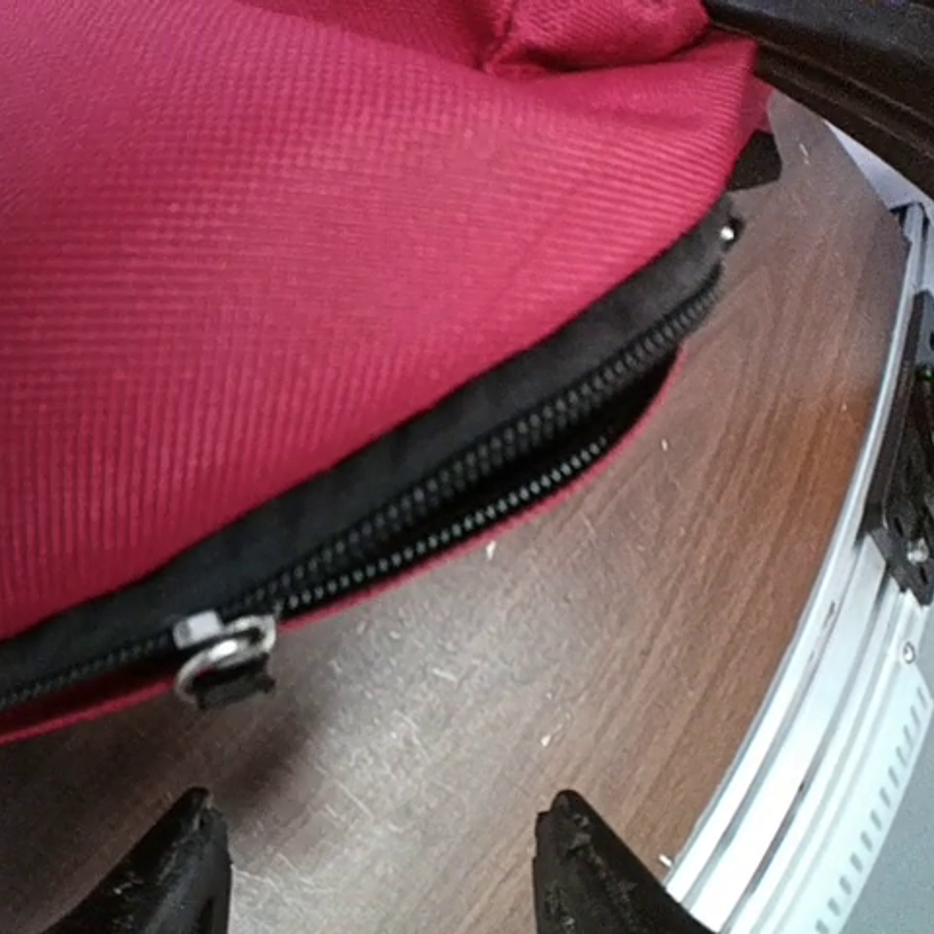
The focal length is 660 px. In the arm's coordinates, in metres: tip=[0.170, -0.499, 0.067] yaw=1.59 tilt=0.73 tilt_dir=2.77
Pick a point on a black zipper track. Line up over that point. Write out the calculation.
Black zipper track: at (403, 534)
Going straight down, the gripper lands at: (302, 765)
Error right in the picture ~ -0.009 m (measured in the arm's xy plane; from this camera angle, the point appears right of the landing spot)
Error up in the picture ~ 0.041 m
Picture right, in the arm's axes = (cos(yaw), sin(yaw)) = (cos(1.59), sin(1.59)) = (-0.019, 1.000)
Picture up, in the arm's axes = (-sin(yaw), cos(yaw)) = (-1.000, -0.019)
Move = error right * picture right + error up * picture up = -0.009 * (-0.019, 1.000) + 0.041 * (-1.000, -0.019) = (-0.041, -0.010) m
Target = tip + move = (0.170, -0.499) + (-0.041, -0.010) = (0.129, -0.509) m
Length of the move = sqrt((-0.041)**2 + (-0.010)**2) = 0.042 m
Lined up to begin with (within 0.02 m)? 0.042 >= 0.02, so no
